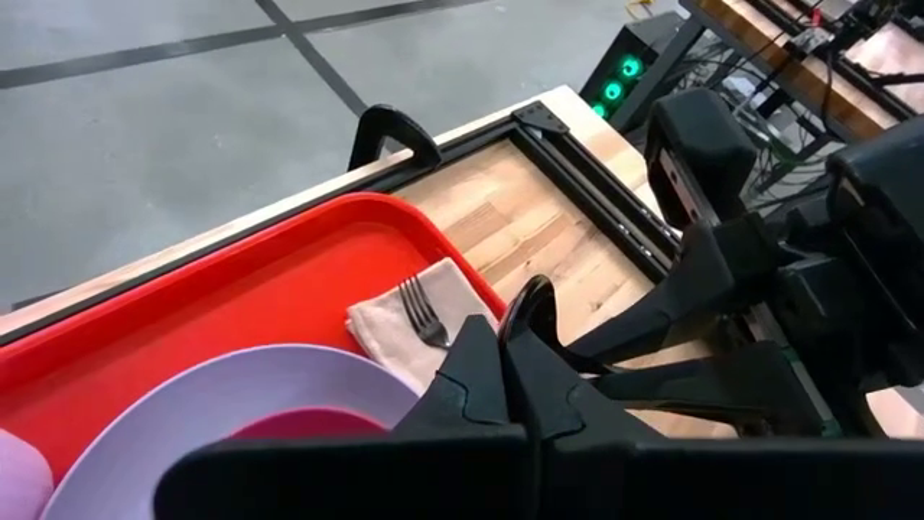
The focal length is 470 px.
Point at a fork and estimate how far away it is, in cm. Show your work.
Pixel: (420, 309)
Edges: (404, 282), (439, 347)
Size in the image = sqrt((439 - 404)^2 + (347 - 282)^2) = 74 px
Physical size ≈ 6.5 cm
Depth = focal length * physical size / size in the image = 470 * 6.5 / 74 = 41.3 cm
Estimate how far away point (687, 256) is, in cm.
17.0
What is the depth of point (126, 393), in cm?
31.6
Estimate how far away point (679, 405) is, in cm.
15.7
